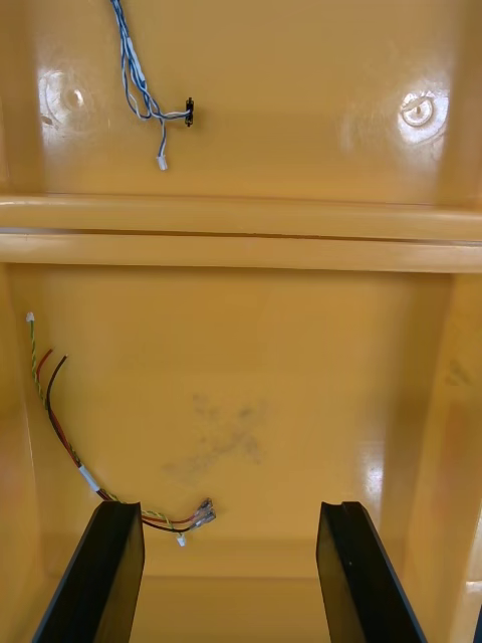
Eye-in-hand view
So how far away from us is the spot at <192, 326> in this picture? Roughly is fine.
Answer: roughly 11 in
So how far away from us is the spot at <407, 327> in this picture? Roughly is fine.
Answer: roughly 11 in
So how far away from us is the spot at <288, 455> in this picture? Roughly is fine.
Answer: roughly 12 in
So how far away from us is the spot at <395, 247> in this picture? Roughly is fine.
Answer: roughly 8 in
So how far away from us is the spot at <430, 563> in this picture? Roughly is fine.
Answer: roughly 12 in
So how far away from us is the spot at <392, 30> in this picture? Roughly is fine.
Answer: roughly 9 in
